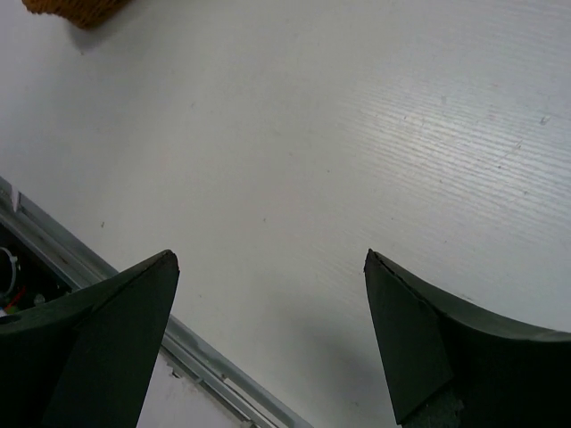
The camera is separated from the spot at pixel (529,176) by 9.0 inches.
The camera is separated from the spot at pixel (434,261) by 9.9 inches.
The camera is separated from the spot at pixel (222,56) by 13.4 inches.
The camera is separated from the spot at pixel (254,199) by 12.6 inches.
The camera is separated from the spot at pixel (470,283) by 9.5 inches.
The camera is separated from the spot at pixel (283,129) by 12.2 inches.
